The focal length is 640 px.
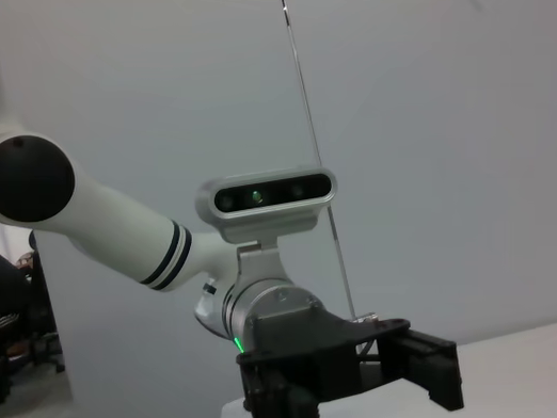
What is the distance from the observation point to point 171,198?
850 millimetres

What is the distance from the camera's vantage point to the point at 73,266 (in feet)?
2.750

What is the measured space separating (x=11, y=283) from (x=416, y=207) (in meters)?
3.278

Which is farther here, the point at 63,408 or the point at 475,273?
the point at 63,408

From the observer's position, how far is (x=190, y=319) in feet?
2.769

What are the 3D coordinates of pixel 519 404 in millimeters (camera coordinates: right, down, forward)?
(226, 185, 618)

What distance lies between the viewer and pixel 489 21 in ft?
2.783

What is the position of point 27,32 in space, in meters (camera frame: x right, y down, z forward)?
(-0.325, -0.228, 0.838)

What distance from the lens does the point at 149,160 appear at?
0.849m

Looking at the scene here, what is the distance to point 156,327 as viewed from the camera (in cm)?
84.4

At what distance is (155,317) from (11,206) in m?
0.461

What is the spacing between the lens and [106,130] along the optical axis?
84.6 centimetres

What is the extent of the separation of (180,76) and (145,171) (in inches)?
5.25

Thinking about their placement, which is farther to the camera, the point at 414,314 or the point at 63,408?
the point at 63,408

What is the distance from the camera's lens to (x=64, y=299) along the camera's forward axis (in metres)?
0.840

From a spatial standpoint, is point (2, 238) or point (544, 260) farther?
point (2, 238)

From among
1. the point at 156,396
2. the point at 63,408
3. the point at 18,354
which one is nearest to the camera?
the point at 156,396

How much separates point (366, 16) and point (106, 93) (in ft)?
1.162

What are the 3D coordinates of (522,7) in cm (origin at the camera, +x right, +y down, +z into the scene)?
(31.5, -26.0, 84.9)

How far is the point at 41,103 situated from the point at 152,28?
175 mm

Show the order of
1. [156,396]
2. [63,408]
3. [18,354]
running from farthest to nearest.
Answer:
1. [18,354]
2. [63,408]
3. [156,396]

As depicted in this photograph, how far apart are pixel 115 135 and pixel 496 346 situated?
1.810ft

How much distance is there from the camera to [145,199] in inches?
33.38
